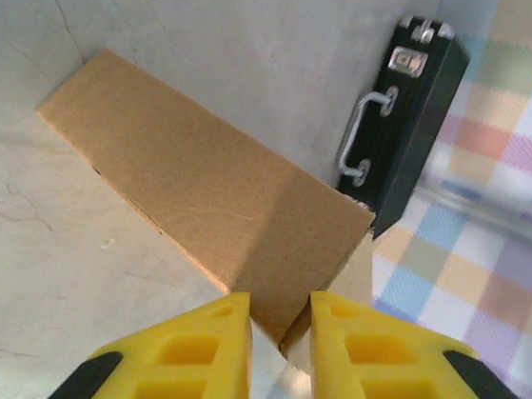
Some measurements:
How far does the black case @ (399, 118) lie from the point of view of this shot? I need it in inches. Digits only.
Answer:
17.6
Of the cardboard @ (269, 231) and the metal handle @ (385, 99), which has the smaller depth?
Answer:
cardboard
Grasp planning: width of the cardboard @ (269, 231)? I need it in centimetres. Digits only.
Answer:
3.9
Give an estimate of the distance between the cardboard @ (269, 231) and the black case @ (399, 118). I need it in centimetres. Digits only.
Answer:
38.4
